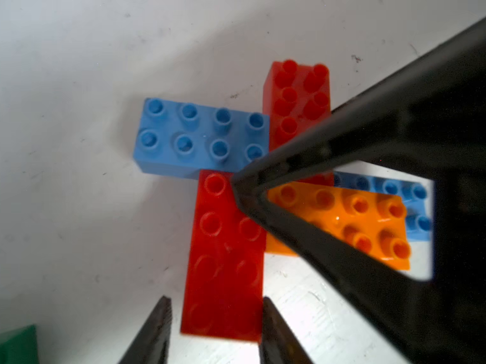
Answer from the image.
Prompt: Gripper aimed at the pinwheel @ (199, 138), within 0.03 m?
Response: nope

Prompt: Quick check: fingertips to the pinwheel @ (199, 138), along the approach axis, how far?
Response: 0.043 m

